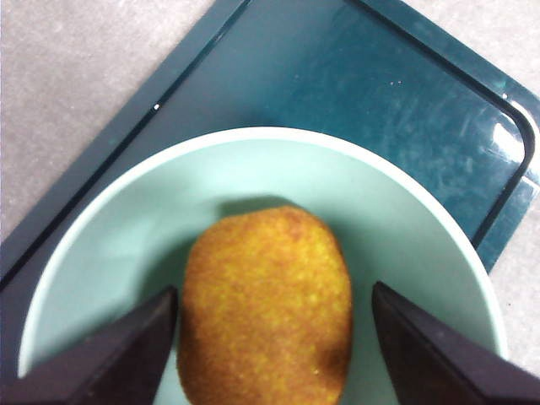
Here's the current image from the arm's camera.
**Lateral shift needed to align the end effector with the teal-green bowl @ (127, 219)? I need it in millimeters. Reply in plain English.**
Centering the tool tip on the teal-green bowl @ (127, 219) calls for a sideways translation of 44 millimeters left.

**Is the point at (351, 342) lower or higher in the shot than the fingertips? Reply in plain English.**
The point at (351, 342) is lower in the shot.

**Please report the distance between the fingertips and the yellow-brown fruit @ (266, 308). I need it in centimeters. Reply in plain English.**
The Euclidean distance from the gripper fingertips to the yellow-brown fruit @ (266, 308) is 1.7 centimeters.

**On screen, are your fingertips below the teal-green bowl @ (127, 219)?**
Yes.

